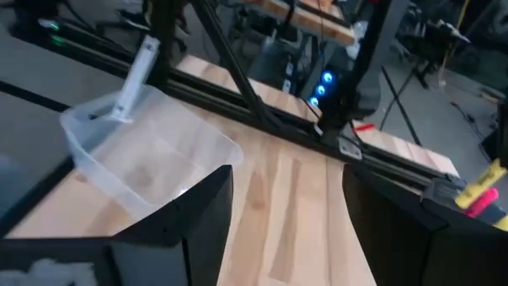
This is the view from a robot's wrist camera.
What's the remaining forward stroke to the yellow marker at pixel <474, 189> in centimetres? Answer in a sentence. -> In the gripper's forward direction, the gap from the tips to the yellow marker at pixel <474, 189> measures 25.5 centimeters.
how much left or right till im lined up with the yellow marker at pixel <474, 189>
Use centimetres. Answer in a sentence. -> The TCP must translate sideways to align with the yellow marker at pixel <474, 189>, by 29.9 centimeters right.
Please report the up or down distance, in the wrist camera image, between the gripper's pointing line and the yellow marker at pixel <474, 189>. Use centimetres. Answer in a sentence. -> In the eye-in-hand camera, the up/down gap between the gripper's aim and the yellow marker at pixel <474, 189> is 16.8 centimeters down.
